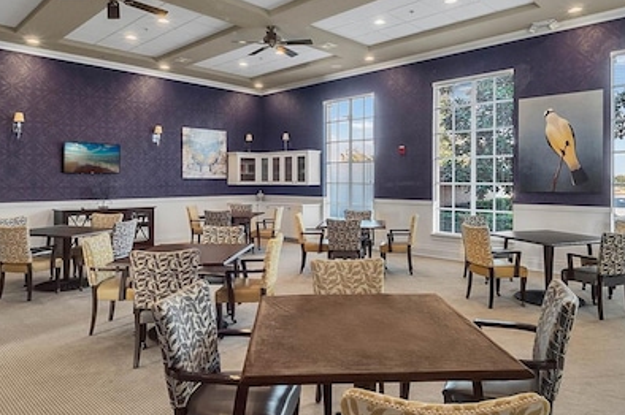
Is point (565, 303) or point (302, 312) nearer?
point (565, 303)

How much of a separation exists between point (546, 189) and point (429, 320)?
5606 millimetres

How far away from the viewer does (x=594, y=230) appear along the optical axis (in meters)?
6.42

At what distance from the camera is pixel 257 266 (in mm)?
7007

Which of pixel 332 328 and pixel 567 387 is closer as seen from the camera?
pixel 332 328

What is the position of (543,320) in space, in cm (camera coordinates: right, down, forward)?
(120, 59, 232)

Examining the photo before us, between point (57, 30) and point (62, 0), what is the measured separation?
4.50 feet

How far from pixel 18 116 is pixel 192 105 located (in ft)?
11.8

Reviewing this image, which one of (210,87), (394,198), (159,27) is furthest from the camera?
(210,87)

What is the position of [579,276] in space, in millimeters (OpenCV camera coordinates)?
(2885, 737, 4763)

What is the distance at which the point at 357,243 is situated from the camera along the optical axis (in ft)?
20.2

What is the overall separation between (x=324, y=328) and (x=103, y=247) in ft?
10.8

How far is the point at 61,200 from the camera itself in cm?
856

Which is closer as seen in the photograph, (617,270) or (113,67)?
(617,270)

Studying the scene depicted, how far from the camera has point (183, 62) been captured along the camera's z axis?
9062 mm

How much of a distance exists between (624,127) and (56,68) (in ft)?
31.5

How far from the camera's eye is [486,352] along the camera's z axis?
179 cm

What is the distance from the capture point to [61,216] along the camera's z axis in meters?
8.20

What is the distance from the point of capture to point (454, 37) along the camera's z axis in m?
7.24

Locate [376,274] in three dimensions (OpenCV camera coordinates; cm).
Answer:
(43, 45, 301)

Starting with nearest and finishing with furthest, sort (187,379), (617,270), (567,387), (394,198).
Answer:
(187,379) → (567,387) → (617,270) → (394,198)

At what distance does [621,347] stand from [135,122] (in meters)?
9.07

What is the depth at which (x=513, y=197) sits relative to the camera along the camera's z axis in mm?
7264
